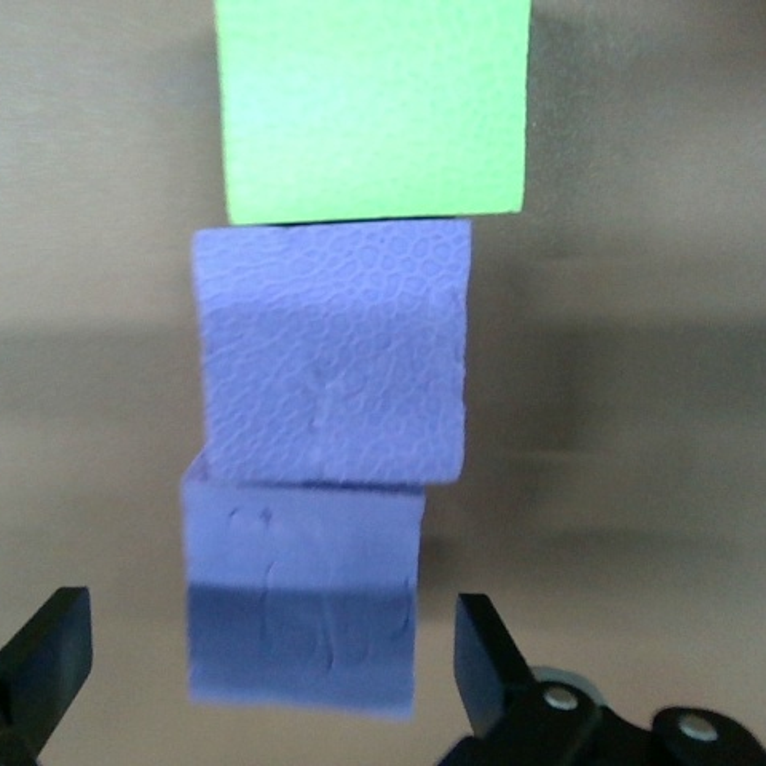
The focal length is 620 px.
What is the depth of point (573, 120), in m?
0.17
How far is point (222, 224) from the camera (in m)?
0.19
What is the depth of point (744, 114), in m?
0.17
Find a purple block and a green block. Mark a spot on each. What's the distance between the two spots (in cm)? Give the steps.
Purple block: at (334, 323), depth: about 13.7 cm
Green block: at (369, 107), depth: about 12.4 cm
Offset in the image plane: about 4.3 cm
Depth offset = 13.7 - 12.4 = 1.3 cm
Total distance = sqrt(offset in the image plane^2 + depth offset^2) = sqrt(4.3^2 + 1.3^2) = 4.5 cm
